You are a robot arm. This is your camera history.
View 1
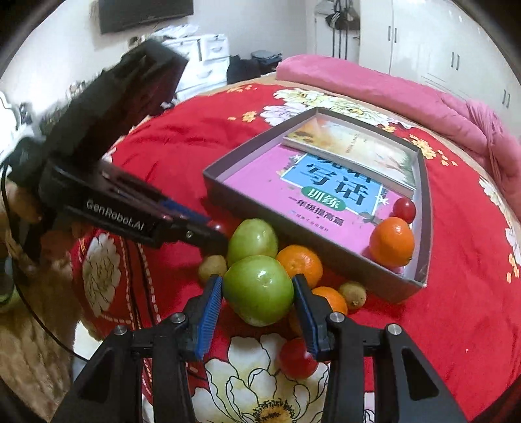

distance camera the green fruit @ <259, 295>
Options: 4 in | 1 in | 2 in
4 in
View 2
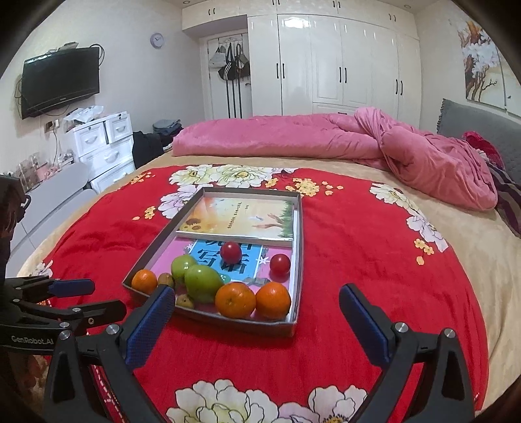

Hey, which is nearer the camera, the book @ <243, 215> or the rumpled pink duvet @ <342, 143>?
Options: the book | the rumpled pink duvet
the book
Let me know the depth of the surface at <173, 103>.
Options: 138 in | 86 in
86 in
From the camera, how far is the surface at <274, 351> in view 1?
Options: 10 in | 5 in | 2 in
5 in
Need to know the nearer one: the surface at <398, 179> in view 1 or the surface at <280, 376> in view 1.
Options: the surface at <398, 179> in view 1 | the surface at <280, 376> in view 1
the surface at <280, 376> in view 1
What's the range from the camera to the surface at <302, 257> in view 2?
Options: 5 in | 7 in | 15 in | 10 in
10 in
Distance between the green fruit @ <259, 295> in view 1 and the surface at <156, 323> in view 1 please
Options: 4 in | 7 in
4 in
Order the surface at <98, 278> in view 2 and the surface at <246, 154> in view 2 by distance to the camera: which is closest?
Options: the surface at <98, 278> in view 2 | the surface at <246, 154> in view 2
the surface at <98, 278> in view 2
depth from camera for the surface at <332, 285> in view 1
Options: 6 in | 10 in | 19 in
6 in
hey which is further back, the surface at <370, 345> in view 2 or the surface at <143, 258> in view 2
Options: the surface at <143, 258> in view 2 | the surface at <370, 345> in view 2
the surface at <143, 258> in view 2
